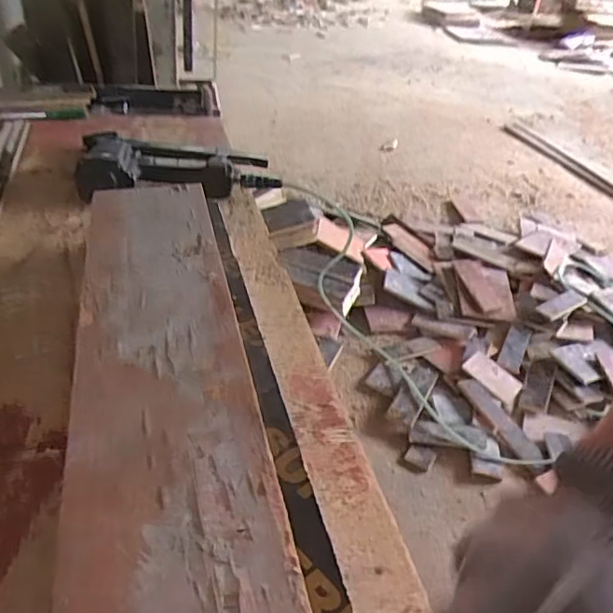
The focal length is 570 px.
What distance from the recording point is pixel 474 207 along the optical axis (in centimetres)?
258.8

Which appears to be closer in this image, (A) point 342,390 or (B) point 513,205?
(A) point 342,390

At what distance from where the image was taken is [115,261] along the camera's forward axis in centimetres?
64.5

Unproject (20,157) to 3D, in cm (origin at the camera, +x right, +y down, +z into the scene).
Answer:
(-52.0, -27.1, 103.1)

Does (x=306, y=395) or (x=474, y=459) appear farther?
(x=474, y=459)

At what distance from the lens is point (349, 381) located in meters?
1.592

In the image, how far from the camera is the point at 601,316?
1852 millimetres

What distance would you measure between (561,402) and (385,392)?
1.620 feet

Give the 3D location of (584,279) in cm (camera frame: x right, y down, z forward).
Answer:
(99.9, -9.5, 203.4)

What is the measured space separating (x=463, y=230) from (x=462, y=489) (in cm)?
126.4

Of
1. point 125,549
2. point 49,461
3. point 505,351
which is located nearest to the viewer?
point 125,549

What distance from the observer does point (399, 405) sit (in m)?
1.486

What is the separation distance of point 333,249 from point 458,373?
1.930 feet

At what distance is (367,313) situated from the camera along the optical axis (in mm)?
1795

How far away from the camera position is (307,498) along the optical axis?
439 mm

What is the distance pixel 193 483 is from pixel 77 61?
121.1 centimetres

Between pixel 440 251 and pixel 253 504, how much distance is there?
1.837 meters

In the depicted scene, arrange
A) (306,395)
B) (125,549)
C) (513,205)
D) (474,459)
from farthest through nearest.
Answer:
(513,205) > (474,459) > (306,395) > (125,549)

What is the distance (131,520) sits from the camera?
1.243 ft

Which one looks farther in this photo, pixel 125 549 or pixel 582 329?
pixel 582 329

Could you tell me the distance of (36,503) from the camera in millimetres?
477

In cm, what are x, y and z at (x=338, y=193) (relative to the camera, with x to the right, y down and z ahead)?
(14.3, -50.4, 251.9)

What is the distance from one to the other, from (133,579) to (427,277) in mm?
1742
